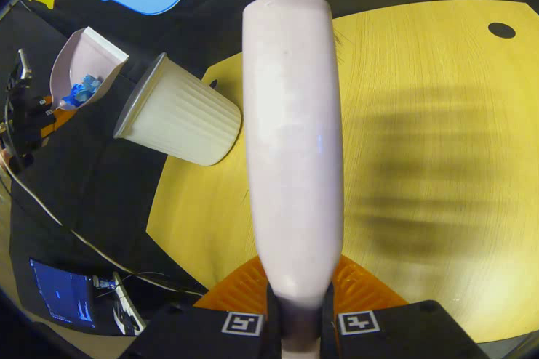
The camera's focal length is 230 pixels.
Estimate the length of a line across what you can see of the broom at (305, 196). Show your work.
Actual size ≈ 4.0 cm
Endpoints: (250, 199), (343, 195)
Size in pixels = √((343 − 250)² + (199 − 195)²) = 93 px
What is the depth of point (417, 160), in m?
0.273
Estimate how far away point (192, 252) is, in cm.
45.8
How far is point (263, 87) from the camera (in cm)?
9.0
